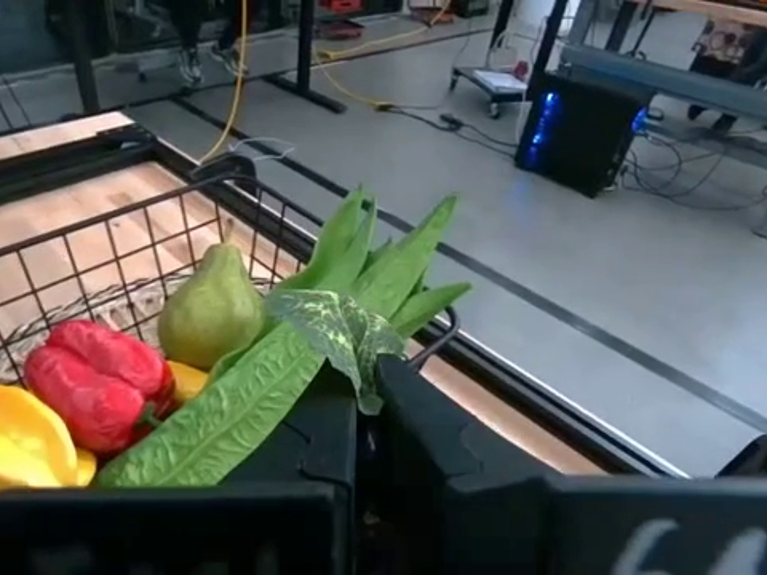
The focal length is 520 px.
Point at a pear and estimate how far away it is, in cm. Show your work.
Position in the image: (211, 318)
Endpoints: (177, 359), (247, 274)
Size in the image = √((247 - 177)² + (359 - 274)²) = 110 px
Real size ≈ 7.8 cm
Depth = focal length · real size / size in the image = 520 · 7.8 / 110 = 36.9 cm
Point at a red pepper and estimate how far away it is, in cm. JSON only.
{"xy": [98, 374], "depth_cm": 29.2}
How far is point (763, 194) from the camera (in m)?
2.63
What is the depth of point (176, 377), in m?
0.35
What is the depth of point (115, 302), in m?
0.47
